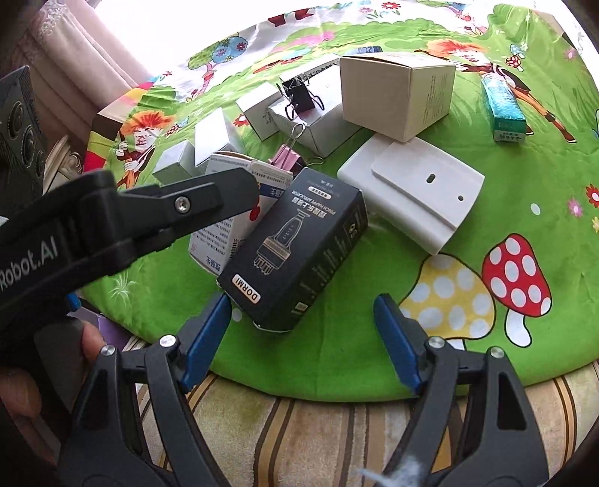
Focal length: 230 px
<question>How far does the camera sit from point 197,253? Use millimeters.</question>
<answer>About 132 millimeters.</answer>
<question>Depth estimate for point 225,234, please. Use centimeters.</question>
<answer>About 11.8 centimeters.</answer>
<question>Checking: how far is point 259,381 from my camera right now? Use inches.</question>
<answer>About 4.6 inches.</answer>
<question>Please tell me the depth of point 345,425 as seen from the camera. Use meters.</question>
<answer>About 0.089 meters.</answer>
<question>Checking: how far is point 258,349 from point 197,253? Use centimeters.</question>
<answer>About 7.1 centimeters.</answer>
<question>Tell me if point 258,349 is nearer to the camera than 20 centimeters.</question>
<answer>Yes.</answer>
